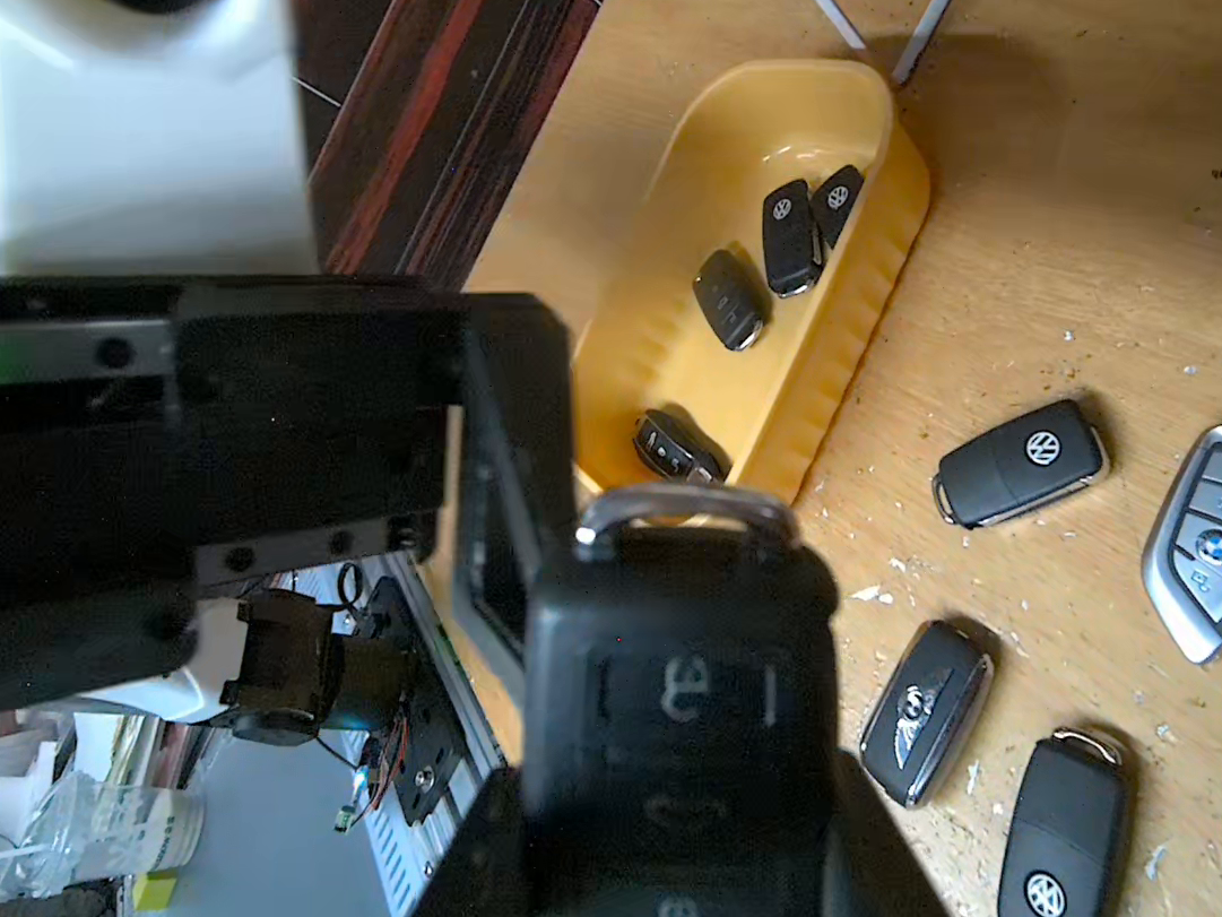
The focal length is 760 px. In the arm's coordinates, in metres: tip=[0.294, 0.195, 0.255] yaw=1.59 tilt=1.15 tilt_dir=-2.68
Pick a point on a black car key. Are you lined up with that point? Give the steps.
Black car key: at (1066, 819)
Going straight down, the gripper lands at: (1165, 818)
Error right in the picture ~ -0.026 m
Error up in the picture ~ -0.001 m
Picture right, in the arm's axes = (cos(yaw), sin(yaw)) = (cos(1.59), sin(1.59)) = (-0.019, 1.000)
Picture up, in the arm's axes = (-sin(yaw), cos(yaw)) = (-1.000, -0.019)
Move = error right * picture right + error up * picture up = -0.026 * (-0.019, 1.000) + (-0.001) * (-1.000, -0.019) = (0.001, -0.026) m
Goal = tip + move = (0.294, 0.195) + (0.001, -0.026) = (0.295, 0.169) m
Length of the move = sqrt(0.001**2 + (-0.026)**2) = 0.026 m
Lined up (within 0.02 m)? 0.026 >= 0.02, so no
